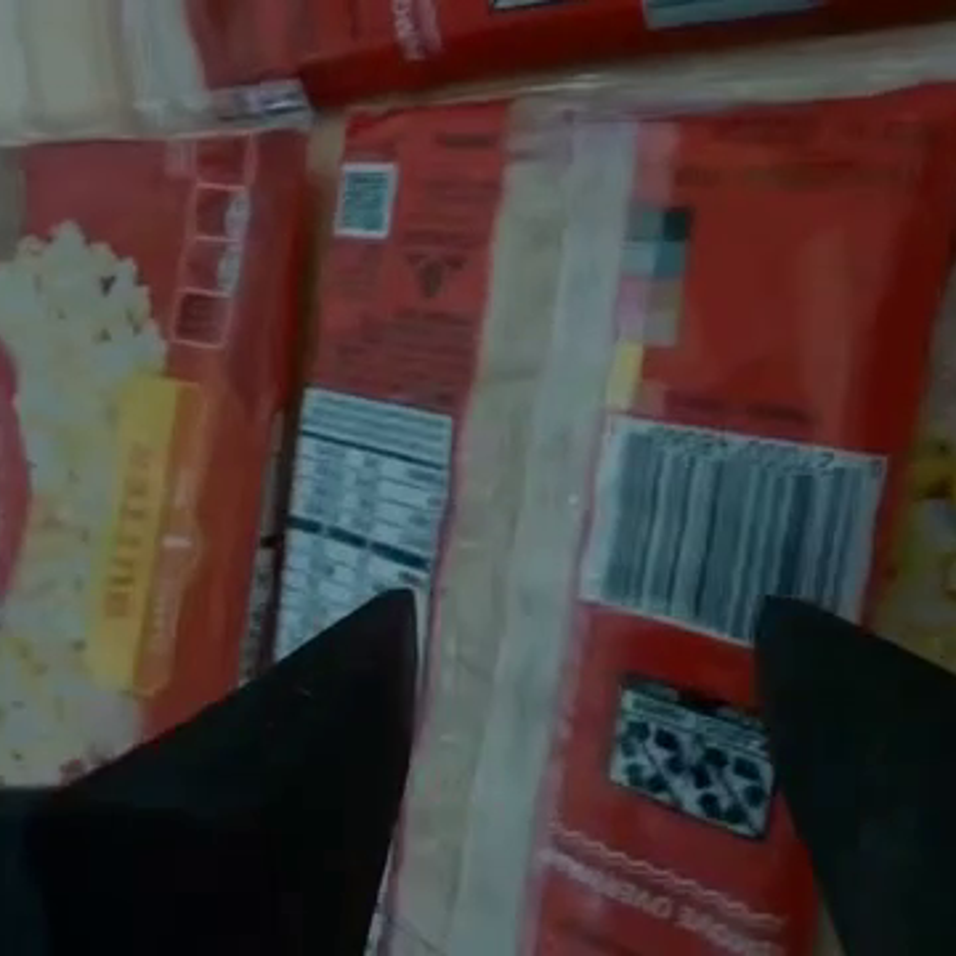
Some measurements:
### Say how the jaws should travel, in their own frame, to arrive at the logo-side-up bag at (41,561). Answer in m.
Left: 0.11 meters, down: 0.02 meters, forward: 0.07 meters

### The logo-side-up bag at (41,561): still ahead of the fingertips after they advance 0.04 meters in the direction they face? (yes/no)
Yes

